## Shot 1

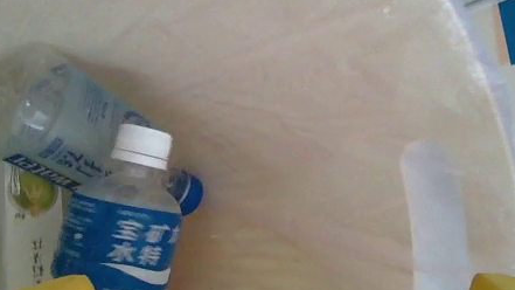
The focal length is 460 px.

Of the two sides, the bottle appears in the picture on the left.
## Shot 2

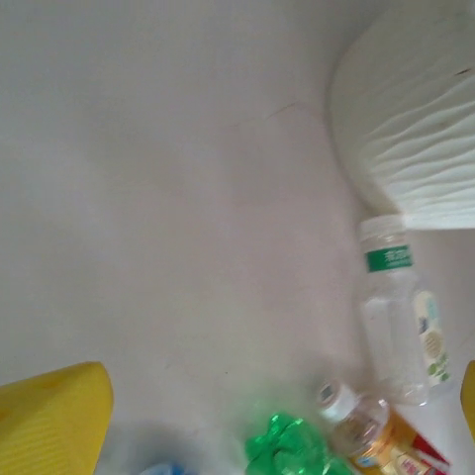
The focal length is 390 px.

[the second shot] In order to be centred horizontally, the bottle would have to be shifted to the left.
